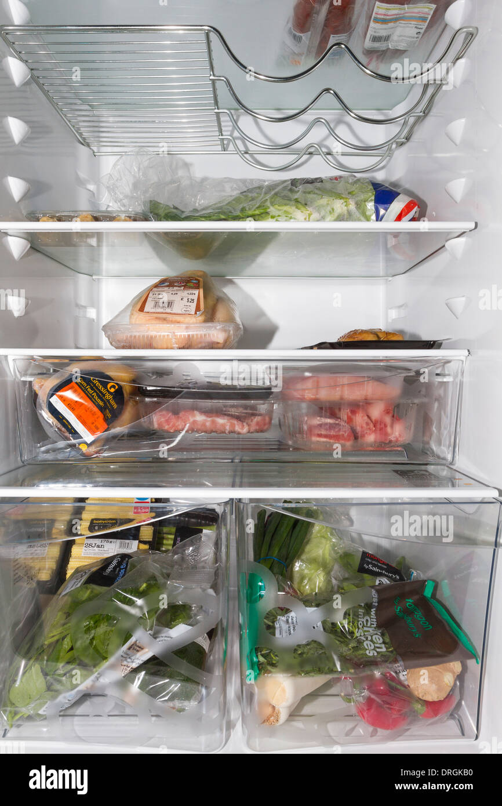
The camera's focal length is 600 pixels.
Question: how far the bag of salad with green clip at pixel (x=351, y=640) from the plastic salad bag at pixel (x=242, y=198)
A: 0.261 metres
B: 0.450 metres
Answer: B

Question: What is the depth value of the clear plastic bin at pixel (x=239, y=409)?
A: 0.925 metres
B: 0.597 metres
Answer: B

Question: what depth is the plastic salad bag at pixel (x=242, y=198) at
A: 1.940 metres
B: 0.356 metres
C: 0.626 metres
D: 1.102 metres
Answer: C

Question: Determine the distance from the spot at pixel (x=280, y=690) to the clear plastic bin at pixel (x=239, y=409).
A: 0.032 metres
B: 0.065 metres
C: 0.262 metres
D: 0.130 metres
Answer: C

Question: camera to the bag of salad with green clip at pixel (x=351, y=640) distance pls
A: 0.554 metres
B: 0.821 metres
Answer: A

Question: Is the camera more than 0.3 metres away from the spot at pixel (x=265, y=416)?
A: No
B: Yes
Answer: B

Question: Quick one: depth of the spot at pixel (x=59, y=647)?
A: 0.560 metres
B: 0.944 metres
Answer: A

